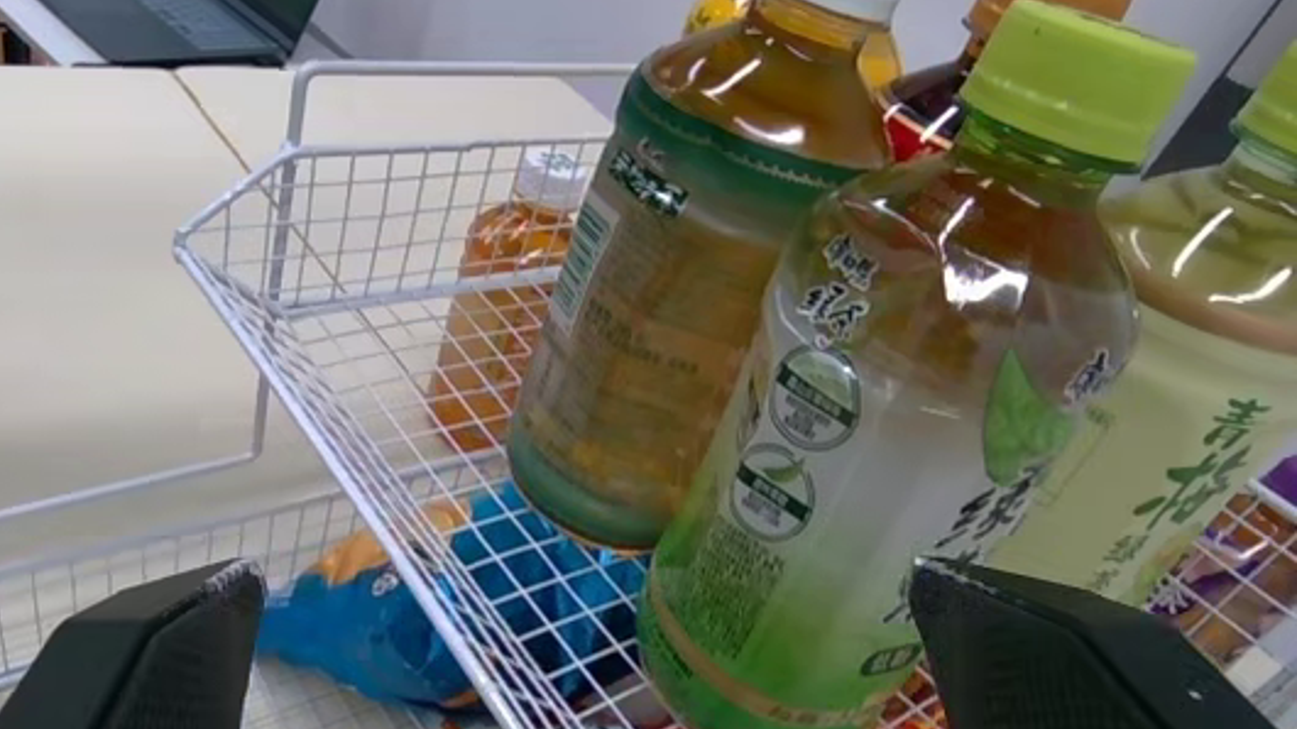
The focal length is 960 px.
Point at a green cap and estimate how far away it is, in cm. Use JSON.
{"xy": [1070, 79], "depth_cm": 13.7}
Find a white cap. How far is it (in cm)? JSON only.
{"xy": [549, 179], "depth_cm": 40.6}
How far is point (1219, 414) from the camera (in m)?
0.189
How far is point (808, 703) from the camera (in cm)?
19.3
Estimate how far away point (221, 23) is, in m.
1.138
